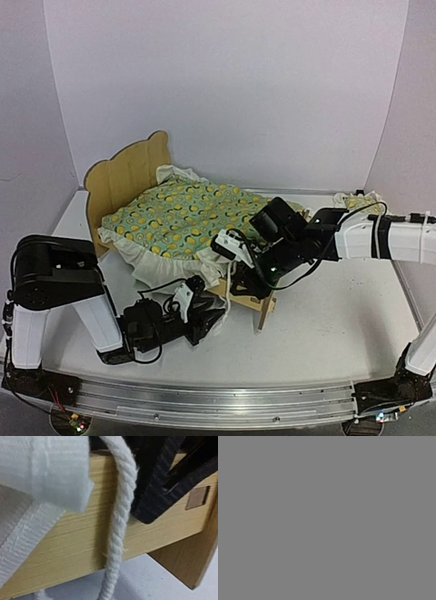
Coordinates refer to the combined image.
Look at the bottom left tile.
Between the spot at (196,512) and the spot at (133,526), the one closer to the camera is the spot at (133,526).
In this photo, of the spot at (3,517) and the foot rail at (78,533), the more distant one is the foot rail at (78,533).
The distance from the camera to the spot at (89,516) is 8.6 centimeters.
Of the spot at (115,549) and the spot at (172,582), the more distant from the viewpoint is the spot at (172,582).
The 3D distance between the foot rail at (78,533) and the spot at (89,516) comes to 0.7 centimeters.
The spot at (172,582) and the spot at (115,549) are 17.1 centimeters apart.
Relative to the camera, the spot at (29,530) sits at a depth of 6.5 centimeters.
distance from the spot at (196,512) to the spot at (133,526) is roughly 5.0 centimeters
